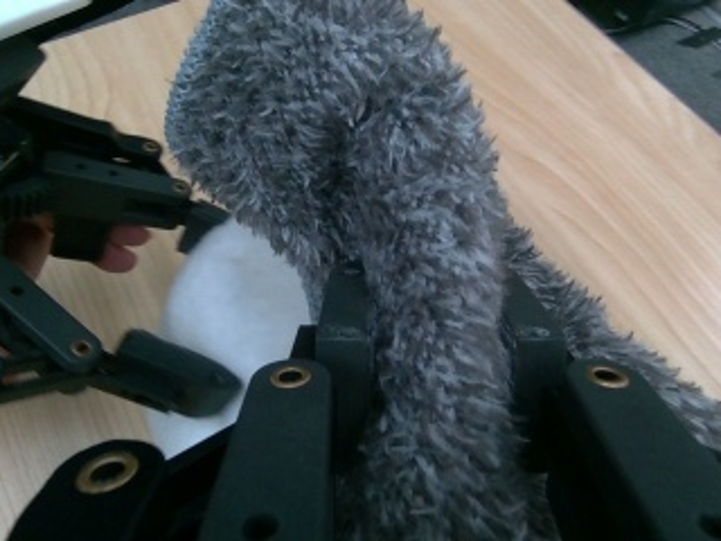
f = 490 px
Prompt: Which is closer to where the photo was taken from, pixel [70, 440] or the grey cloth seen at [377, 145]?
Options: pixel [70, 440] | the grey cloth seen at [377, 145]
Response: the grey cloth seen at [377, 145]

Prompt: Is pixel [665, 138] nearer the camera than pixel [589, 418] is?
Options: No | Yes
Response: No

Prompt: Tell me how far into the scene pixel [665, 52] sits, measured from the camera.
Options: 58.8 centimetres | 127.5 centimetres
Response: 127.5 centimetres

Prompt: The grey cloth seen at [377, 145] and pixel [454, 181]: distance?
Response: 1.5 centimetres.

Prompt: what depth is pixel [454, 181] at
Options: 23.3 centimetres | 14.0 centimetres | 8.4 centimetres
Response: 8.4 centimetres

